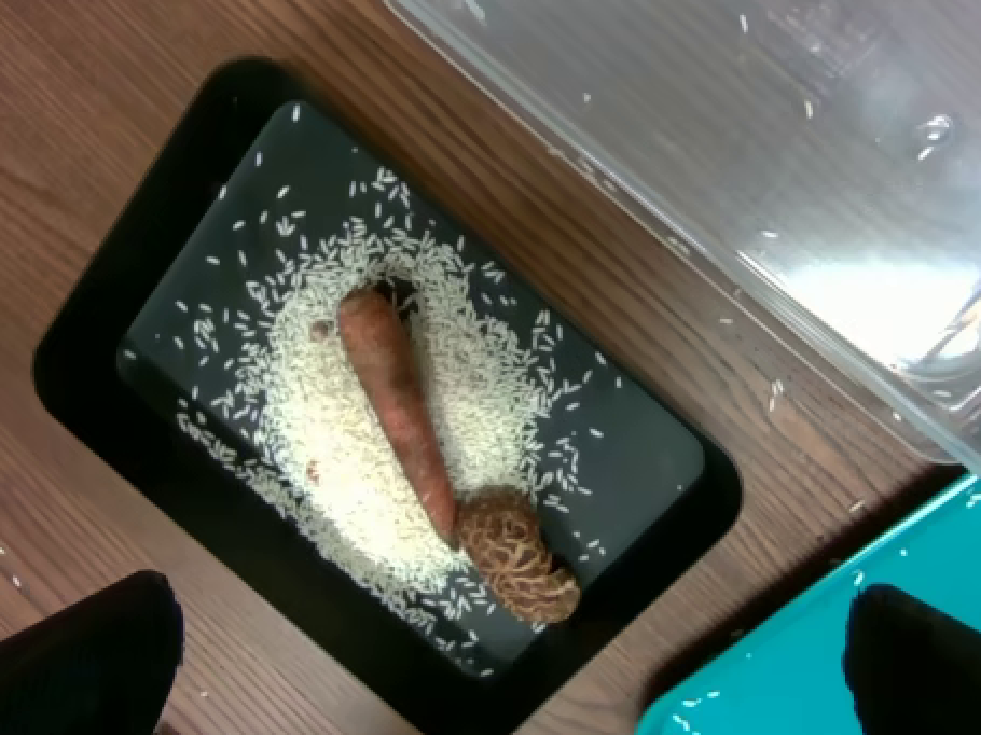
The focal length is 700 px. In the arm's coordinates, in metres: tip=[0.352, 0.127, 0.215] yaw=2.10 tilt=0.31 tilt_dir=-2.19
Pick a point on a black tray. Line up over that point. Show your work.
Black tray: pixel (117, 380)
Where the gripper would land: (578, 358)
Error right in the picture ~ -0.228 m
Error up in the picture ~ -0.018 m
Picture right, in the arm's axes = (cos(yaw), sin(yaw)) = (cos(2.10), sin(2.10)) = (-0.505, 0.863)
Picture up, in the arm's axes = (-sin(yaw), cos(yaw)) = (-0.863, -0.505)
Move = error right * picture right + error up * picture up = -0.228 * (-0.505, 0.863) + (-0.018) * (-0.863, -0.505) = (0.131, -0.188) m
Target = tip + move = (0.352, 0.127) + (0.131, -0.188) = (0.483, -0.061) m
Distance to move = sqrt(0.131**2 + (-0.188)**2) = 0.229 m
Lined up to begin with (within 0.02 m)? 0.229 >= 0.02, so no
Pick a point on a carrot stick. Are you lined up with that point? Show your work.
Carrot stick: pixel (376, 343)
Where the gripper would land: (578, 358)
Error right in the picture ~ -0.085 m
Error up in the picture ~ 0.008 m
Picture right, in the arm's axes = (cos(yaw), sin(yaw)) = (cos(2.10), sin(2.10)) = (-0.505, 0.863)
Picture up, in the arm's axes = (-sin(yaw), cos(yaw)) = (-0.863, -0.505)
Move = error right * picture right + error up * picture up = -0.085 * (-0.505, 0.863) + 0.008 * (-0.863, -0.505) = (0.036, -0.077) m
Target = tip + move = (0.352, 0.127) + (0.036, -0.077) = (0.388, 0.050) m
Distance to move = sqrt(0.036**2 + (-0.077)**2) = 0.085 m
Lined up (within 0.02 m)? 0.085 >= 0.02, so no
